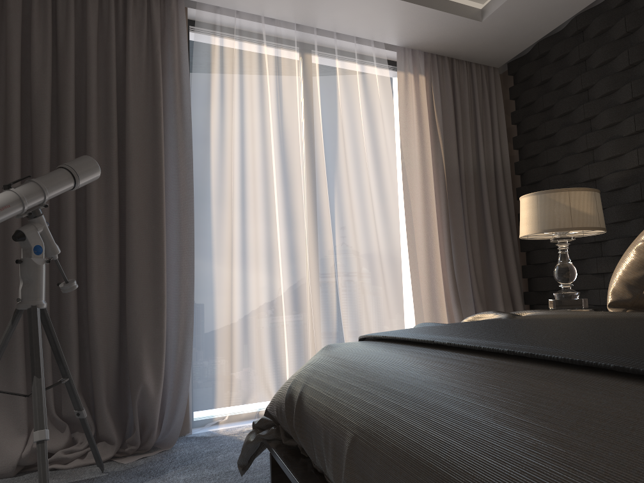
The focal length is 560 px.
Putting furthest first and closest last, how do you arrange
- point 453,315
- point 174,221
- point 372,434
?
point 453,315, point 174,221, point 372,434

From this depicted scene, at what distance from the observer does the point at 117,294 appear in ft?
9.82

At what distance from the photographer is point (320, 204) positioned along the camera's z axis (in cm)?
363

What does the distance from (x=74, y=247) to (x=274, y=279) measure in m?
1.07

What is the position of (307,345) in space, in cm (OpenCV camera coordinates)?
(-8, 64, 348)

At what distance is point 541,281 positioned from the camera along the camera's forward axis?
3.91 m

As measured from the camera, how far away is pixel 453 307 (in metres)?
3.83

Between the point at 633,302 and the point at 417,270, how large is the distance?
7.25 ft

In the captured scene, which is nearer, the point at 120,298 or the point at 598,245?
the point at 120,298

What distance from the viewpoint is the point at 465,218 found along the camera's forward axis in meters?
4.05

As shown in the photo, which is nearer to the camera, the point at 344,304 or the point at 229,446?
the point at 229,446

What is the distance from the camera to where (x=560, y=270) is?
295cm

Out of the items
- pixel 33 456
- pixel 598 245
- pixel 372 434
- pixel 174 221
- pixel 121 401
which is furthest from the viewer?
pixel 598 245

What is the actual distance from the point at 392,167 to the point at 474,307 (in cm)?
116

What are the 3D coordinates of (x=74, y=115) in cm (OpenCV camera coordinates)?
(-126, -65, 304)

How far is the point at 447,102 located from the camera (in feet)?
13.6

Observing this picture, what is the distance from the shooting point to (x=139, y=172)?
3.11 meters

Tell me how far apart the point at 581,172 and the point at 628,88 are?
0.61 m

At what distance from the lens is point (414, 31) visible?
3.77 metres

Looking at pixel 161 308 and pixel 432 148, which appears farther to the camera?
pixel 432 148

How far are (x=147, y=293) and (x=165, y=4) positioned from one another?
1.68 metres

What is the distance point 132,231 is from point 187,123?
2.34 ft

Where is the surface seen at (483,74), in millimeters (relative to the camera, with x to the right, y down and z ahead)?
(1280, -1323, 4332)
